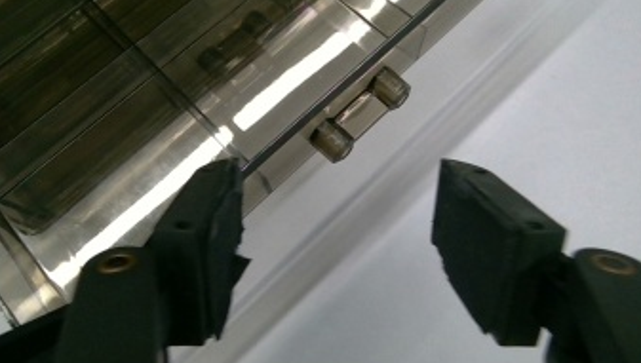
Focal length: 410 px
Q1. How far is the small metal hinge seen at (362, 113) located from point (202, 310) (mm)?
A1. 79

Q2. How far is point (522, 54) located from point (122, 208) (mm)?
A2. 191

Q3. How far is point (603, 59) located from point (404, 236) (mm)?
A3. 122

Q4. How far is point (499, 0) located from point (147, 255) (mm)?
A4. 200

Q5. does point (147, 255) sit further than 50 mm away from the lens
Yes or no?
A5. Yes

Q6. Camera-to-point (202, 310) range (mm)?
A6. 76

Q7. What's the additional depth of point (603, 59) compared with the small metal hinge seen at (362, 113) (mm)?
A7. 55

